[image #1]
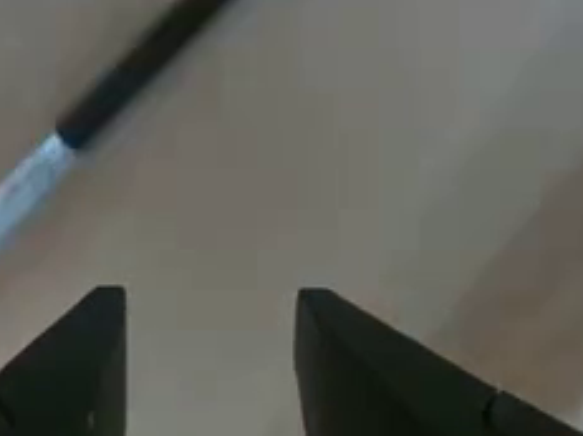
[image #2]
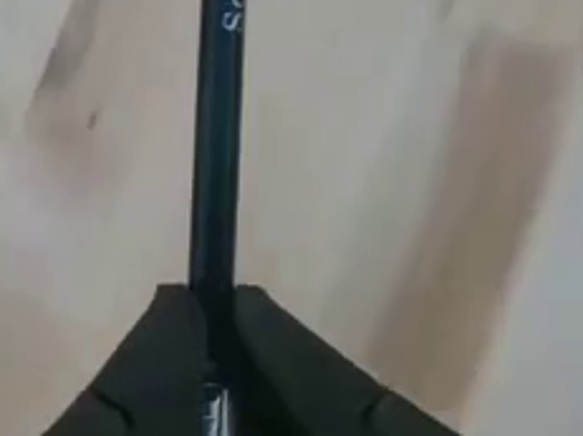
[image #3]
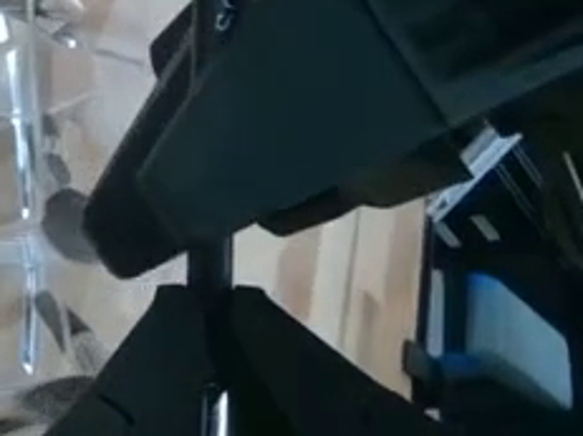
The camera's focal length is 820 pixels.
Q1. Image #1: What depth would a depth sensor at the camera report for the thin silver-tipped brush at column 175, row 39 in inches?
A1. 5 inches

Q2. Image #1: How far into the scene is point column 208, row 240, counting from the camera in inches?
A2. 5 inches

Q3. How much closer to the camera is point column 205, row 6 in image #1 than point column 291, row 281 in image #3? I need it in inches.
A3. 16 inches

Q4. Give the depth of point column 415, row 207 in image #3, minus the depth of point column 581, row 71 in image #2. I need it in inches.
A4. 20 inches

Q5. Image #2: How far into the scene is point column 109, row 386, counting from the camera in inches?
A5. 3 inches

